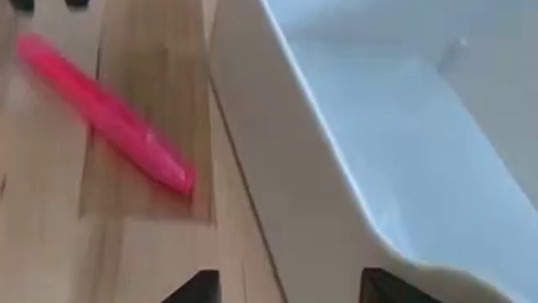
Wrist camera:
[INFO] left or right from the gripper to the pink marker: left
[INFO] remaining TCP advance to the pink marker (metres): 0.080
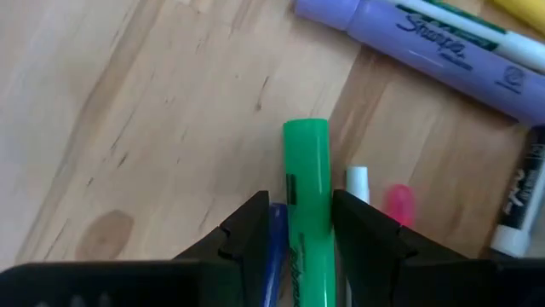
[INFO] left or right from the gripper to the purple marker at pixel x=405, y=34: right
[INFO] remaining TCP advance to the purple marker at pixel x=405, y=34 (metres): 0.018
